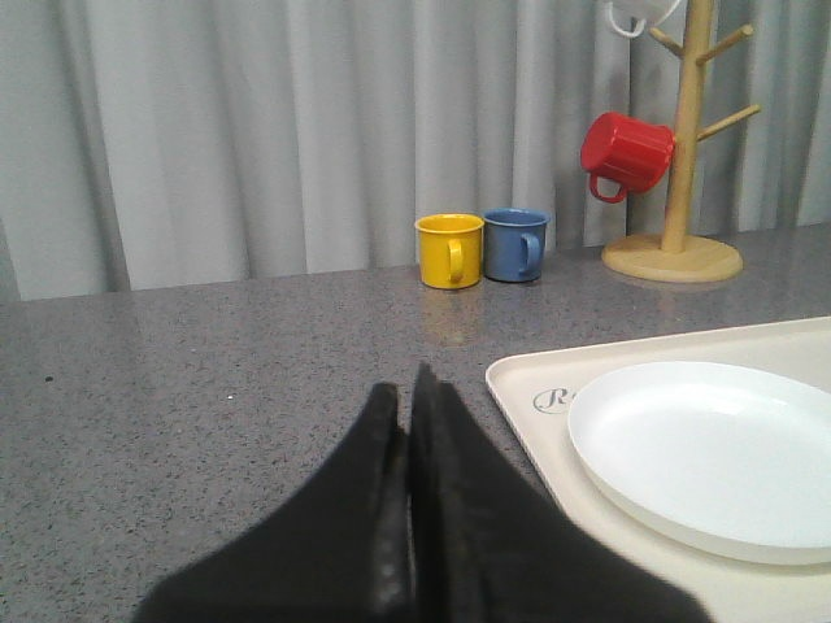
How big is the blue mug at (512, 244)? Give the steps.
Real size ≈ 6.5 cm
Endpoints: (484, 244), (544, 244)
Size in pixels = 544 - 484 = 60 px
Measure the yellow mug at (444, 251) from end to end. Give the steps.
Real size ≈ 6.7 cm
Endpoints: (420, 251), (481, 251)
Size in pixels = 481 - 420 = 61 px
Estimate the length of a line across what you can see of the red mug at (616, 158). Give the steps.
Real size ≈ 9.2 cm
Endpoints: (581, 148), (664, 172)
Size in pixels = √((664 - 581)² + (172 - 148)²) = 86 px
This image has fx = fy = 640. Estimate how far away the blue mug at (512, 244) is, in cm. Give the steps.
Distance from the camera = focal length · real size / size in pixels = 640 · 6.5 / 60 = 69.3 cm
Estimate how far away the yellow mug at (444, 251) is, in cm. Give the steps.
Distance from the camera = focal length · real size / size in pixels = 640 · 6.7 / 61 = 70.3 cm
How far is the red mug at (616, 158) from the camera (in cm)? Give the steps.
Distance from the camera = focal length · real size / size in pixels = 640 · 9.2 / 86 = 68.5 cm
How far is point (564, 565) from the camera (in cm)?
6.4
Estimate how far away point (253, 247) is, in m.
0.758
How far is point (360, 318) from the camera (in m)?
0.630
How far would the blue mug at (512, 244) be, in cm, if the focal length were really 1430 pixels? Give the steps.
Distance from the camera = focal length · real size / size in pixels = 1430 · 6.5 / 60 = 154.9 cm
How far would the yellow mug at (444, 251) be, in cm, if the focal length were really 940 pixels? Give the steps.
Distance from the camera = focal length · real size / size in pixels = 940 · 6.7 / 61 = 103.2 cm
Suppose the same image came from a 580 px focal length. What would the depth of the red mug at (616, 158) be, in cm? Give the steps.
Distance from the camera = focal length · real size / size in pixels = 580 · 9.2 / 86 = 62.0 cm
